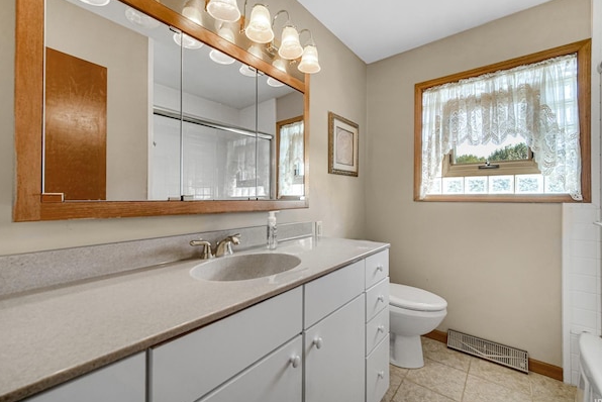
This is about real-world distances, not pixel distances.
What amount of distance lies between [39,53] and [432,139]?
2.26m

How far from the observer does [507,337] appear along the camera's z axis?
6.01 ft

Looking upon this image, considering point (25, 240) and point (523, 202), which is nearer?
point (25, 240)

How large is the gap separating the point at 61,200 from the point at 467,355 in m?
2.51

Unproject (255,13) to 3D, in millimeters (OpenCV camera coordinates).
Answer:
(-225, -919, 1260)

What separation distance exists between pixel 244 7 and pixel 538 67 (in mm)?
1907

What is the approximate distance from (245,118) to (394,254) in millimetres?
1711

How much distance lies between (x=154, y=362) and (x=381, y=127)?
2338 mm

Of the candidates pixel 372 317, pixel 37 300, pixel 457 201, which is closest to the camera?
pixel 37 300

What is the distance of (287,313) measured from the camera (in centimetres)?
83

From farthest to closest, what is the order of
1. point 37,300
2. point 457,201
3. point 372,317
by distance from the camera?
point 457,201 > point 372,317 > point 37,300

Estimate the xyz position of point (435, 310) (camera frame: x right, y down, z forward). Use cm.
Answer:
(84, 68, 165)

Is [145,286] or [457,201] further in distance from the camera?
[457,201]

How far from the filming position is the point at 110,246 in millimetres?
901

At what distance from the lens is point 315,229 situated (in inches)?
73.2

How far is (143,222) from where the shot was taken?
1.02m

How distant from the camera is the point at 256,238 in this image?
1431 mm

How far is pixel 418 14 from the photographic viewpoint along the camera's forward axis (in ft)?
5.91

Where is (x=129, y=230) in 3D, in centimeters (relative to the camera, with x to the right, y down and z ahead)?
(-64, 11, 98)

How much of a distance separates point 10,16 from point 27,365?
3.03 ft

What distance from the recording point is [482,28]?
6.22ft

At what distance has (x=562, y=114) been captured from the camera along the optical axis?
162 centimetres
